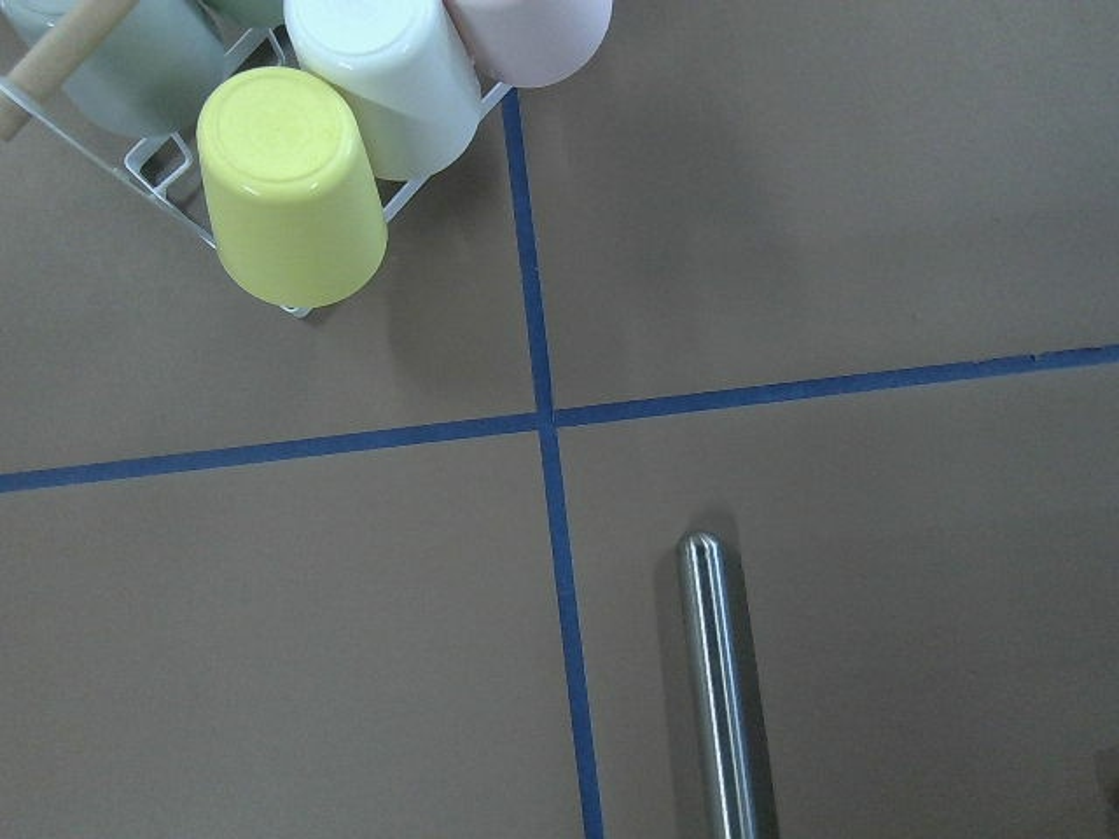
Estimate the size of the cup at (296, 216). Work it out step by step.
Physical size ≈ 9.7 cm
Opposite edges: (263, 69), (317, 306)
Apparent size = sqrt((317 - 263)^2 + (306 - 69)^2) = 243 px
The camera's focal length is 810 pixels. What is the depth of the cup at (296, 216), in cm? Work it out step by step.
Distance = focal length * physical size / apparent size = 810 * 9.7 / 243 = 32.3 cm
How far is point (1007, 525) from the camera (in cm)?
43.0
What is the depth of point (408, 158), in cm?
35.4
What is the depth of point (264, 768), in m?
0.43
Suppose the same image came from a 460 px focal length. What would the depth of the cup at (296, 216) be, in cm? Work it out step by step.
Distance = focal length * physical size / apparent size = 460 * 9.7 / 243 = 18.4 cm
